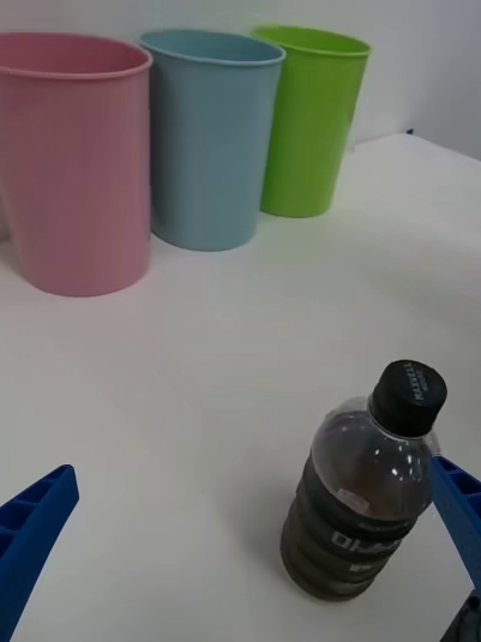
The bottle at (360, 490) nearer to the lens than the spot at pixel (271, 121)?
Yes
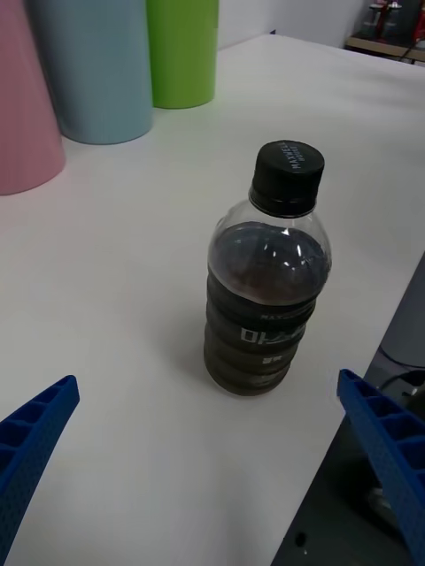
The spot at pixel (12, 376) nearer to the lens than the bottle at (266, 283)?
No
